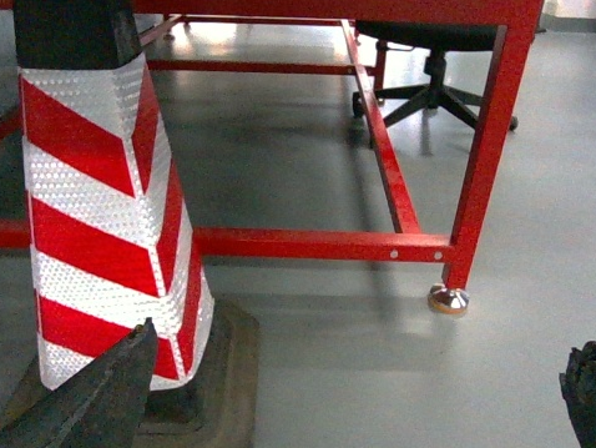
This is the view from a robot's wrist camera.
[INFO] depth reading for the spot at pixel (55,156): 53.8 cm
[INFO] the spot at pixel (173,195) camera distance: 66.6 cm
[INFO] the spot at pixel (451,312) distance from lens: 98.2 cm
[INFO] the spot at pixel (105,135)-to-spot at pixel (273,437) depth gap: 20.1 cm
